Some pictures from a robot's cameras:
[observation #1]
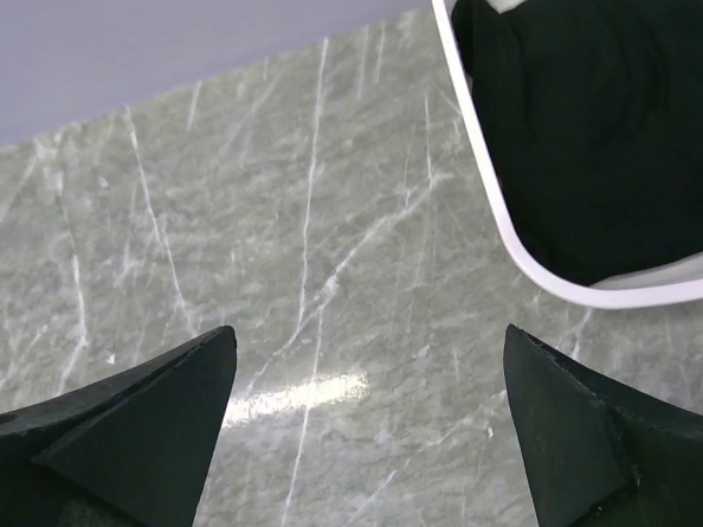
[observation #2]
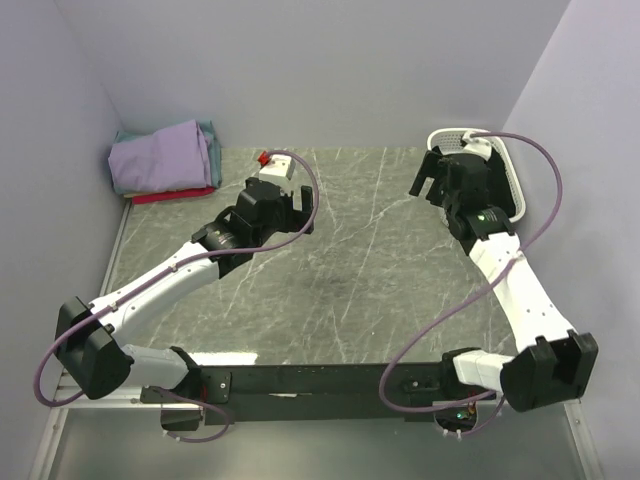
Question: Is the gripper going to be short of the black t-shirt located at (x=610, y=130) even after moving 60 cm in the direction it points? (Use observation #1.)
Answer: No

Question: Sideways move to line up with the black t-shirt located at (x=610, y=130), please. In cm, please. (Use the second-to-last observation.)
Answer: Right: 19.0 cm

